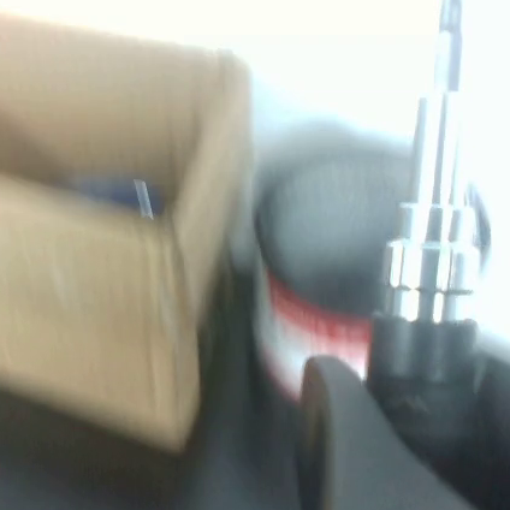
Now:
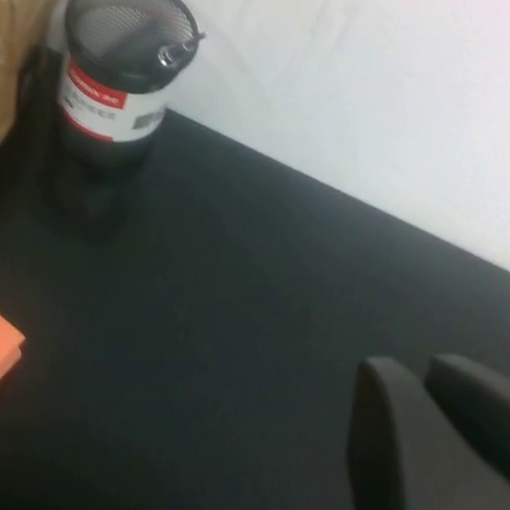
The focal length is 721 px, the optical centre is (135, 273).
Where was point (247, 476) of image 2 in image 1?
out of view
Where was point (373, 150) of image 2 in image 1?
out of view
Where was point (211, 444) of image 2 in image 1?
out of view
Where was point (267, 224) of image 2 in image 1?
out of view
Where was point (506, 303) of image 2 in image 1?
out of view
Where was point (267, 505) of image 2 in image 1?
out of view
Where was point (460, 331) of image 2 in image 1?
out of view
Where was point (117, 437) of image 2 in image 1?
out of view
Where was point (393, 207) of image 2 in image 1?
out of view
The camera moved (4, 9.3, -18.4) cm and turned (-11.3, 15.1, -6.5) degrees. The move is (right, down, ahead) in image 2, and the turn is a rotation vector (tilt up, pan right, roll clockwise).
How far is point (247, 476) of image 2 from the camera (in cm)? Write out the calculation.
Match in image 1: out of view, so can't triangulate
Depth by eye: about 46.8 cm
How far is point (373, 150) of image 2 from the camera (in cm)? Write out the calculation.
Match in image 1: out of view, so can't triangulate
Depth by eye: about 57.8 cm
